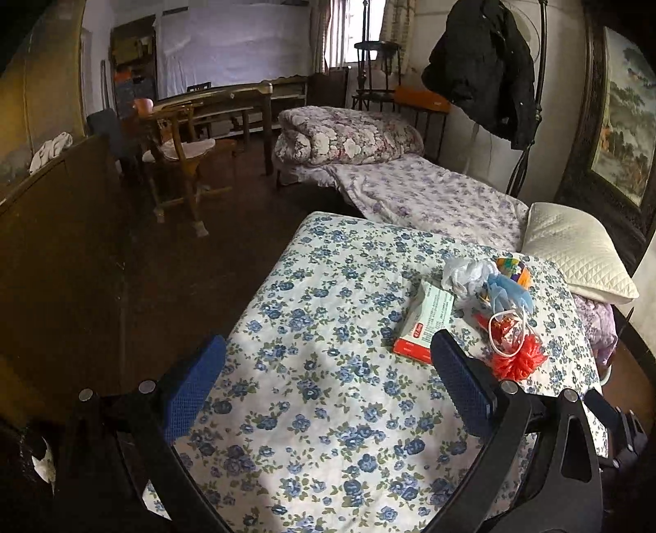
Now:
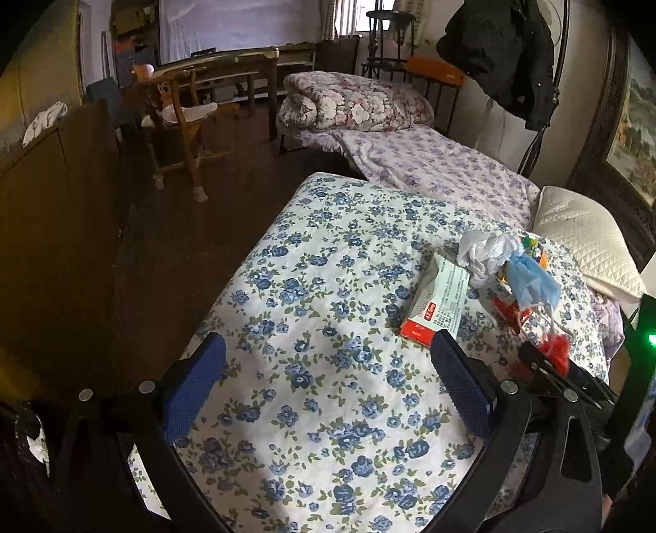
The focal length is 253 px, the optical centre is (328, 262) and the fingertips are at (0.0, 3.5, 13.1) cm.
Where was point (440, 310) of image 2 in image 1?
[427, 329]
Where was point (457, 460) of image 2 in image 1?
[451, 455]
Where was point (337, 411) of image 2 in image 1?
[343, 417]
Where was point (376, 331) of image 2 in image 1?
[373, 350]
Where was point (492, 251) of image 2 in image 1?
[472, 275]
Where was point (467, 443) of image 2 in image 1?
[459, 440]
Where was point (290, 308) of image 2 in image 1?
[299, 334]
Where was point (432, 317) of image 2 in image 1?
[420, 335]
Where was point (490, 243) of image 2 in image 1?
[471, 268]
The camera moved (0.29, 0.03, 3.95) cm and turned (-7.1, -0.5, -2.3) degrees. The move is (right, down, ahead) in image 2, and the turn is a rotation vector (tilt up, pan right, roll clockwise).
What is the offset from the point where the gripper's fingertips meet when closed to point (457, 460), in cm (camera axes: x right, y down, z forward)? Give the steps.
Same point in image 1: (451, 455)
Lens distortion: large, but it mostly cancels out here
Corrected for the turn = (451, 455) rotated by (7.1, 0.5, 2.3) degrees = (437, 414)
Parallax in y = 414 - 460 = -46 px
Pixels from centre = 414 - 262 = 152 px
Depth = (focal length × move down - pixels from centre × move ahead) / parallax = (253 × 0.03 - 152 × 3.95) / (-46) = (7.59 - 600.4) / (-46) = -592.81 / (-46) = 12.9 cm
Right of the camera ≈ 9.8 cm
Down from the camera ≈ 15.1 cm
Offset = (right, down, depth) - fingertips = (9.8, 15.1, 12.9) - (0.0, 3.5, 13.1) = (9.8, 11.6, -0.2) cm
If I closed now, would that point be between the fingertips? no
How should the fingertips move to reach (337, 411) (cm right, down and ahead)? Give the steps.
Same point in image 1: (343, 417)
Lens distortion: too large to triangulate
Depth by eye ≈ 15.8 cm
Right of the camera ≈ 0.6 cm
Down from the camera ≈ 10.6 cm
Offset = (right, down, depth) - fingertips = (0.6, 10.6, 15.8) - (0.0, 3.5, 13.1) = (0.6, 7.1, 2.7) cm
If I closed now, would that point be between the fingertips? no
